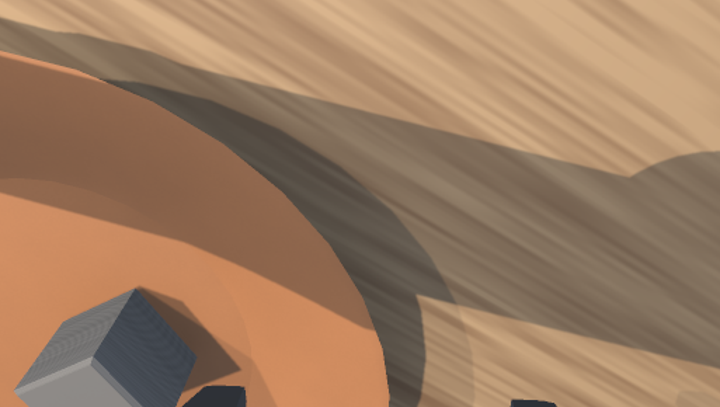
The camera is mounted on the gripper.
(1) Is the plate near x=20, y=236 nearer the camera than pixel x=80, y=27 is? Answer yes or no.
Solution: no
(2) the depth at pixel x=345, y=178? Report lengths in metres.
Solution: 0.190 m
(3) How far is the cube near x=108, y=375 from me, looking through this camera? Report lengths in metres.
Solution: 0.191 m
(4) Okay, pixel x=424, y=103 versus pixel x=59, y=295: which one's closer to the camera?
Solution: pixel x=424, y=103
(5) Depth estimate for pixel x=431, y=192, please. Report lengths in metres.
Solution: 0.190 m
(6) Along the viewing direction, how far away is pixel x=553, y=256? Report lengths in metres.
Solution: 0.197 m
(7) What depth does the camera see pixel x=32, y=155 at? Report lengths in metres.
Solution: 0.188 m
